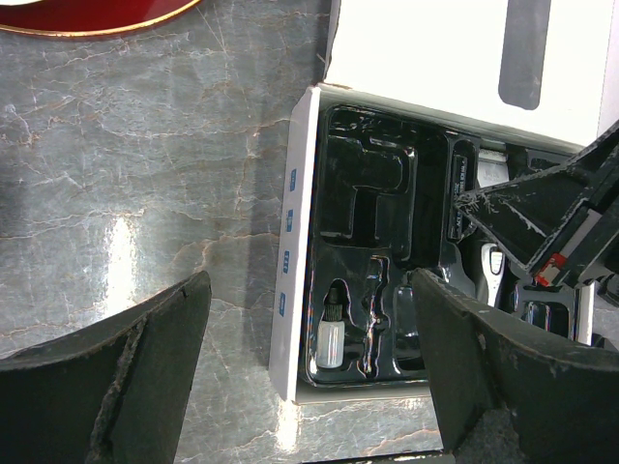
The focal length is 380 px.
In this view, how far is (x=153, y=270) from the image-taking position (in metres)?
0.269

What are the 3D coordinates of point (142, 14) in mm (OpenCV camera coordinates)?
(-114, -144, 247)

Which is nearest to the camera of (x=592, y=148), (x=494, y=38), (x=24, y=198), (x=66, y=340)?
(x=66, y=340)

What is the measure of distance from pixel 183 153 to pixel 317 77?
124mm

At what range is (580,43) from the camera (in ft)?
1.037

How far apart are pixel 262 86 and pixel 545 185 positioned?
0.210 metres

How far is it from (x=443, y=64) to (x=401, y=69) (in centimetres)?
3.6

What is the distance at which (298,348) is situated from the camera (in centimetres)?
24.2

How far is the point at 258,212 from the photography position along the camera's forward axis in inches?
11.56

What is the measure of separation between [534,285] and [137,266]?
0.317 meters

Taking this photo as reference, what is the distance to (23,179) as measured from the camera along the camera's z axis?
0.243 m

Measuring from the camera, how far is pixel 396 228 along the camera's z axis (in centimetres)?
31.4

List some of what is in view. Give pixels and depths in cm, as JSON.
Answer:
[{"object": "small white bottle", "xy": [331, 342], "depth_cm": 25.7}]

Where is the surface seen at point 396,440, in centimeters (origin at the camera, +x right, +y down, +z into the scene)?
(7.2, 18.4, 33.4)

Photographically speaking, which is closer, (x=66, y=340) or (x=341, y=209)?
(x=66, y=340)

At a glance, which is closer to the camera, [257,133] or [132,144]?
[132,144]

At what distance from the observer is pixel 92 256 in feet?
0.841

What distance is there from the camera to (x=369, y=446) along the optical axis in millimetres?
325
